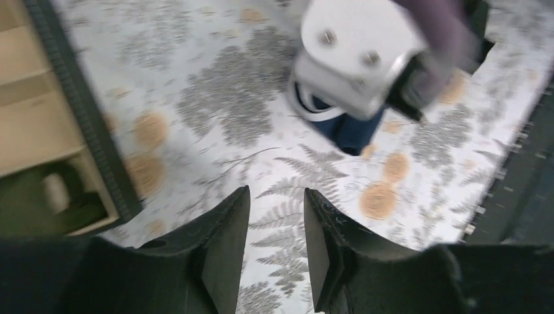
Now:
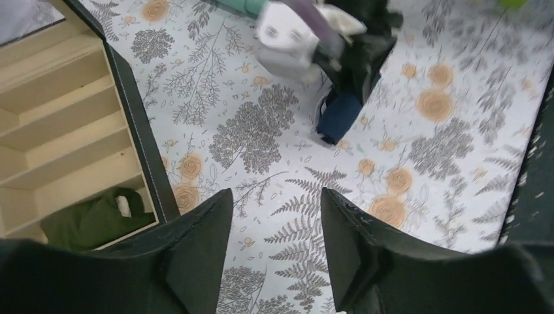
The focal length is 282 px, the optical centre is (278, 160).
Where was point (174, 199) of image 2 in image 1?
[128, 173]
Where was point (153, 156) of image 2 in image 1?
[95, 116]
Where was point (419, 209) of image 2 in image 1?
[408, 197]
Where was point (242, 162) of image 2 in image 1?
[223, 131]
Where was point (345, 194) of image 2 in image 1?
[341, 178]
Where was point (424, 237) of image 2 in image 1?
[406, 225]
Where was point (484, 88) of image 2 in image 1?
[496, 73]
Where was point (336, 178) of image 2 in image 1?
[333, 159]
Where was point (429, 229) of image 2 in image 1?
[413, 218]
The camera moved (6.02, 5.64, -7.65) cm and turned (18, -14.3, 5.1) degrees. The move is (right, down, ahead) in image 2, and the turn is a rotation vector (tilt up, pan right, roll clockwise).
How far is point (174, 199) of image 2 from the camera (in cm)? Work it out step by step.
Match in image 1: (128, 173)
Lens distortion: small
Corrected for the turn = (128, 173) rotated by (-18, 14.3, -5.1) degrees = (208, 271)
Parallax in y = 271 − 199 = 72 px
Pixels from centre = 271 − 160 = 111 px
Depth = (focal length × move down − pixels from centre × move ahead) / parallax = (282 × 5.64 − 111 × (-7.65)) / 72 = (1590.48 − (-849.15)) / 72 = 2439.63 / 72 = 33.9 cm
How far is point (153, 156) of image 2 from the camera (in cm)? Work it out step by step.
Match in image 1: (95, 116)
Lens distortion: small
Corrected for the turn = (95, 116) rotated by (-18, 14.3, -5.1) degrees = (183, 217)
Parallax in y = 217 − 156 = 61 px
Pixels from centre = 217 − 160 = 57 px
Depth = (focal length × move down − pixels from centre × move ahead) / parallax = (282 × 5.64 − 57 × (-7.65)) / 61 = (1590.48 − (-436.05)) / 61 = 2026.53 / 61 = 33.2 cm
